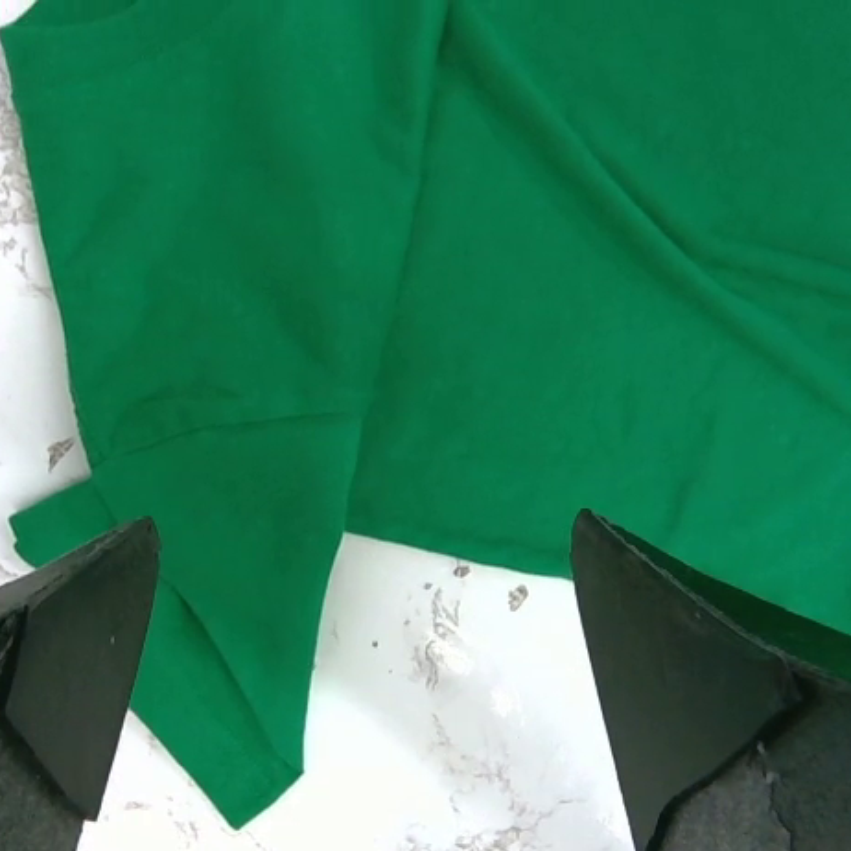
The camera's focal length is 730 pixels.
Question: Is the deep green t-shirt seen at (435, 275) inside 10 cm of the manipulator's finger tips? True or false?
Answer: False

